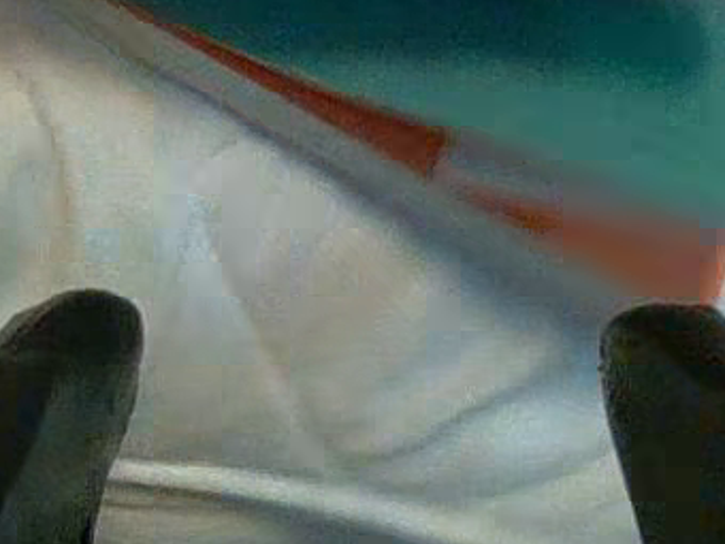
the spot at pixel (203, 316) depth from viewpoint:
18 cm
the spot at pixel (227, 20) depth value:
17 cm
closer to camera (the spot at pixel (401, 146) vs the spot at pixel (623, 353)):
the spot at pixel (623, 353)
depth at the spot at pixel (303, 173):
18 cm
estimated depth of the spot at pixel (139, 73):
17 cm
